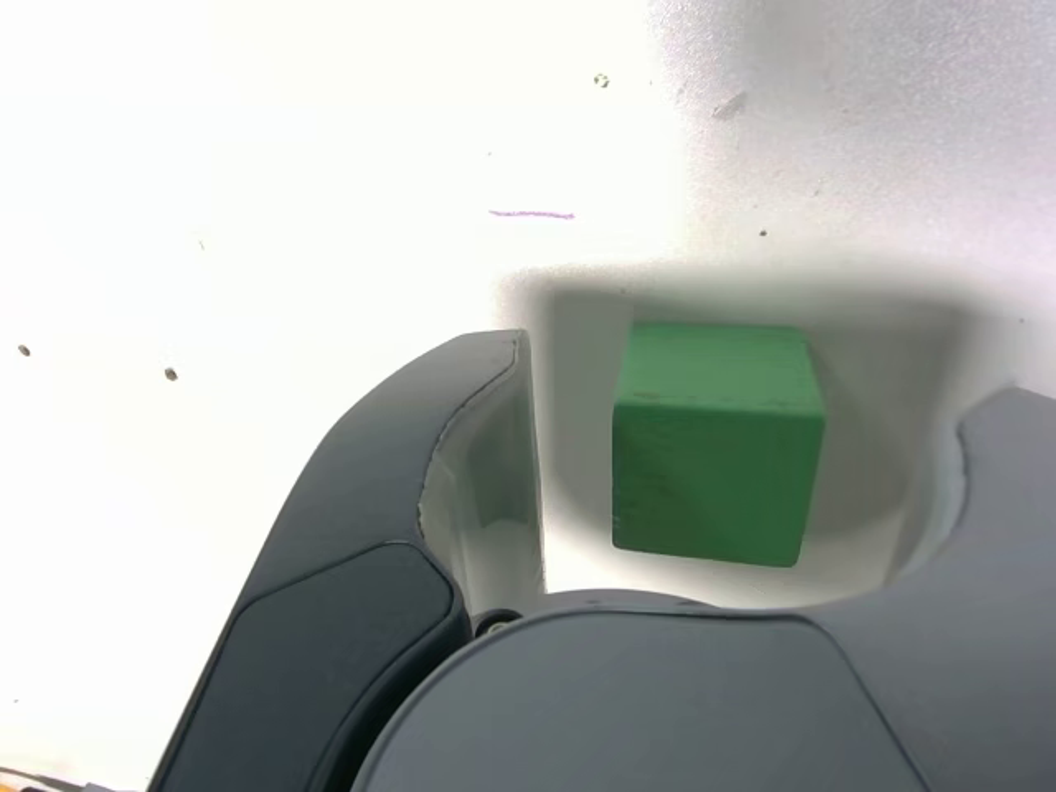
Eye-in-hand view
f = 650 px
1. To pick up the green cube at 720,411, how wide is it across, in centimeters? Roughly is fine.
4
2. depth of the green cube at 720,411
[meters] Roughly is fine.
0.13
